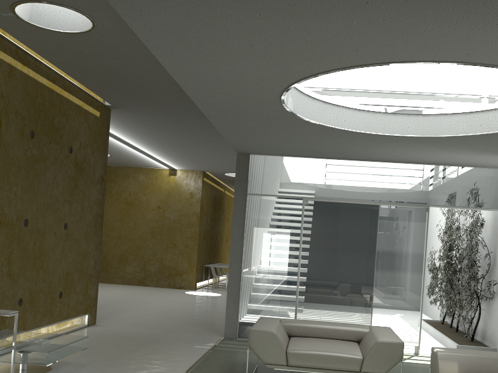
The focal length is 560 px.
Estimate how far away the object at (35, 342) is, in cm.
537.5
